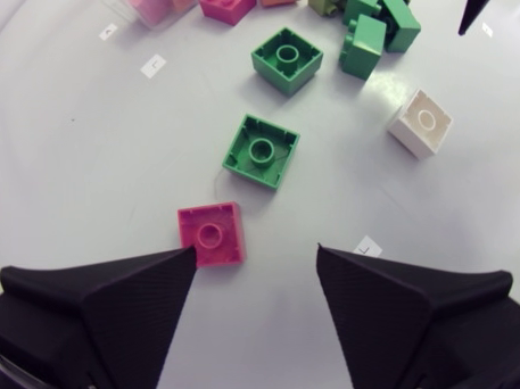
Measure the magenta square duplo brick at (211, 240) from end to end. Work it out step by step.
Real span ≈ 3.1 cm
Opposite edges: (207, 206), (215, 263)
Apparent span = √((215 − 207)² + (263 − 206)²) = 58 px
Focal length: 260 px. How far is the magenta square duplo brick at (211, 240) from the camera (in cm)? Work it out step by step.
Depth = focal length × real span ÷ apparent span = 260 × 3.1 ÷ 58 = 13.9 cm
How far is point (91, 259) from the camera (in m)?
0.158
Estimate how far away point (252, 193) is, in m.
0.153
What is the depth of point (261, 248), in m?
0.149
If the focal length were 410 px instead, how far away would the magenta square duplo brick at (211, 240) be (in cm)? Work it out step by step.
Depth = focal length × real span ÷ apparent span = 410 × 3.1 ÷ 58 = 21.9 cm
